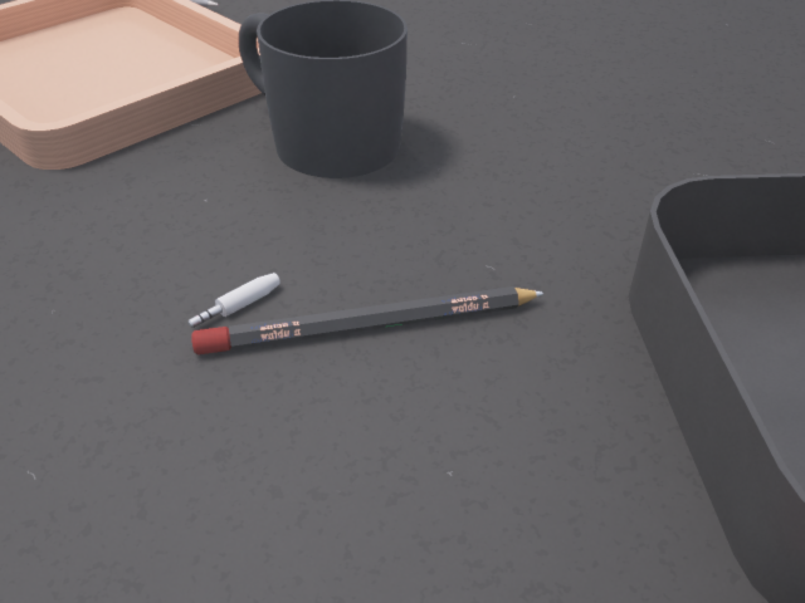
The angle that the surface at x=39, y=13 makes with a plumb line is 0°.
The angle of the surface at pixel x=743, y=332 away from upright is 90°.
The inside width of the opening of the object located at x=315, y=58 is 6.7 centimetres.
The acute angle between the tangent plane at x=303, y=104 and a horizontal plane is 88°.
